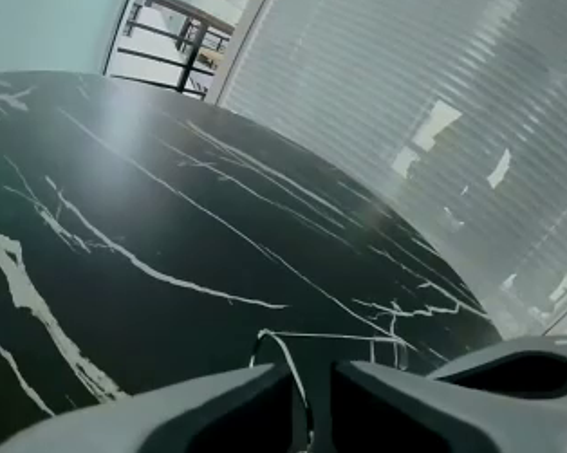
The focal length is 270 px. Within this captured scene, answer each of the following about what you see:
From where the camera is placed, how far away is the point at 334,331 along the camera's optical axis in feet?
0.624

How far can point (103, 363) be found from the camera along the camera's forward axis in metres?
0.106

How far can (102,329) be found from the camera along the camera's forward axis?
11.8cm

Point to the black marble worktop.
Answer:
[9, 230]

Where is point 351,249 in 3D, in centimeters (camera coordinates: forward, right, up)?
(30.8, 7.8, -2.7)

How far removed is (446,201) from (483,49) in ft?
1.135

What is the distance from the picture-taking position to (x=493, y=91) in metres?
0.440

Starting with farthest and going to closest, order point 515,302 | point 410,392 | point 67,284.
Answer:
point 515,302
point 67,284
point 410,392

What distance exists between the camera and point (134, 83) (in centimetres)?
44.3

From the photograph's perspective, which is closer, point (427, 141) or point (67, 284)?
point (67, 284)

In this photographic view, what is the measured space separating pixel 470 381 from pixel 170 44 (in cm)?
235.1

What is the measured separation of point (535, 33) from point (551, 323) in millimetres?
655

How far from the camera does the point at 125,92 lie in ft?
1.269

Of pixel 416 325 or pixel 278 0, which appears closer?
pixel 416 325

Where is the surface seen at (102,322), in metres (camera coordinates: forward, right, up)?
(0.121, -0.092, -0.047)

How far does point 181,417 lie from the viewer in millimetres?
63

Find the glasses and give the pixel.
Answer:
(295, 378)

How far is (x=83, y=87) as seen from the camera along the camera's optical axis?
0.337 meters

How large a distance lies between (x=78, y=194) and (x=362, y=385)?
8.61 inches
